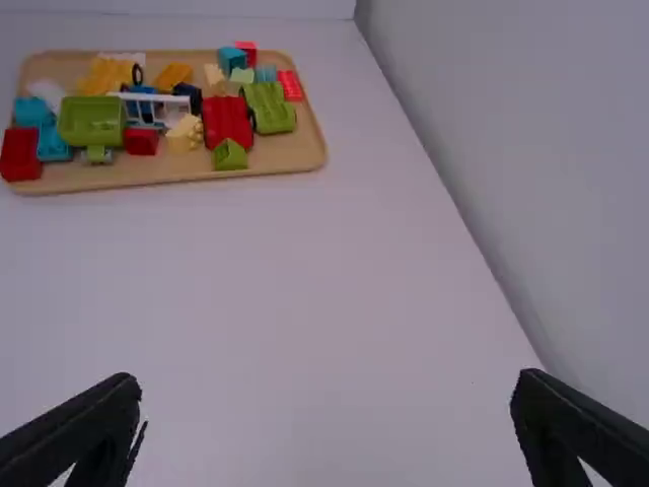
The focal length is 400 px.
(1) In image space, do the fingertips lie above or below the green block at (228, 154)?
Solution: The fingertips appear below the green block at (228, 154) in the photo.
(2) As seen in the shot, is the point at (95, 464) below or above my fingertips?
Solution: In the shot, the point at (95, 464) is below the fingertips.
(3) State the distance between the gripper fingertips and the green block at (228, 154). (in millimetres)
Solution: The gap is 430 mm.
